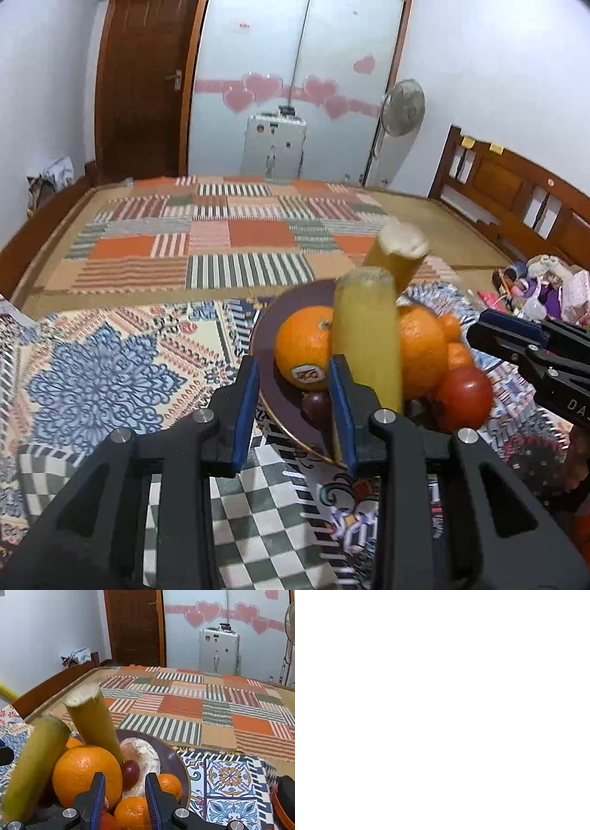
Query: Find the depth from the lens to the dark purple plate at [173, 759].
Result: Around 8.1 inches.
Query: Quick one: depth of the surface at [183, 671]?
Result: 47.3 inches, roughly.
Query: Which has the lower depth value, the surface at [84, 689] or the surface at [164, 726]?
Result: The surface at [84, 689] is the nearer one.
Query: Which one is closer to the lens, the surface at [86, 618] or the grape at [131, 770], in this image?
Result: It's the grape at [131, 770].
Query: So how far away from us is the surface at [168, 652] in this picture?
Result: Depth: 79.1 inches.
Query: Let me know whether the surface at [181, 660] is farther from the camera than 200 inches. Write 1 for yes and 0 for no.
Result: 0
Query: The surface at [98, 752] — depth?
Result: 5.8 inches.
